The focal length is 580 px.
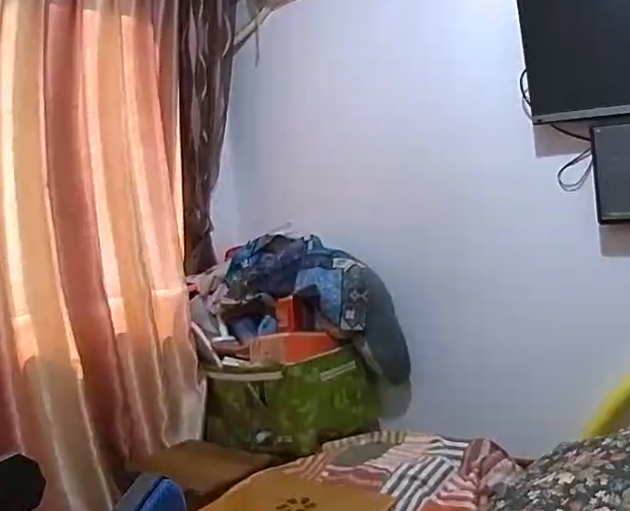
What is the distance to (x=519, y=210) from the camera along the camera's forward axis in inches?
67.67

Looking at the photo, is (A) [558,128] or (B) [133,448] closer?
(A) [558,128]

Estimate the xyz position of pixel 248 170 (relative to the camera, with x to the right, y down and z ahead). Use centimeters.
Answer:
(-29.3, -37.1, 248.0)

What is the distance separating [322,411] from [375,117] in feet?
3.435

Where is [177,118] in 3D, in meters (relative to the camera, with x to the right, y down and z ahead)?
(-0.574, -0.563, 2.283)

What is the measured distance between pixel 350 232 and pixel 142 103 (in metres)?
0.973

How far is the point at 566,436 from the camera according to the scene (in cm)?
164.3

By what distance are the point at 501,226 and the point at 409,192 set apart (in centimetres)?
36.2

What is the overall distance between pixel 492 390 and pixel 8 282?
5.282 ft

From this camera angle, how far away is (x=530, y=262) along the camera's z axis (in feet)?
5.584

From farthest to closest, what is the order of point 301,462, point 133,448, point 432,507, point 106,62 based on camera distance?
point 106,62, point 133,448, point 301,462, point 432,507

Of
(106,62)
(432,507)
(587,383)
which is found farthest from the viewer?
(106,62)

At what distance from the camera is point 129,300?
76.69 inches

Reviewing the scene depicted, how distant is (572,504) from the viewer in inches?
29.48

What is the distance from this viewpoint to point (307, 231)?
89.63 inches

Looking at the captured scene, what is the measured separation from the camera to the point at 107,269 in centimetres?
192.2

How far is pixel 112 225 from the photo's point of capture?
6.472 ft

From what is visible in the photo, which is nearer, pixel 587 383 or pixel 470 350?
pixel 587 383

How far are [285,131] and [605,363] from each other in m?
1.517

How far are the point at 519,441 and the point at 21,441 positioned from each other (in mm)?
1593

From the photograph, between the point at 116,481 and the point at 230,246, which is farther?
the point at 230,246

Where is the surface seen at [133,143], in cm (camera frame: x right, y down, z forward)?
(-69.2, -43.0, 208.1)

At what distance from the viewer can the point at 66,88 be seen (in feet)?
6.233
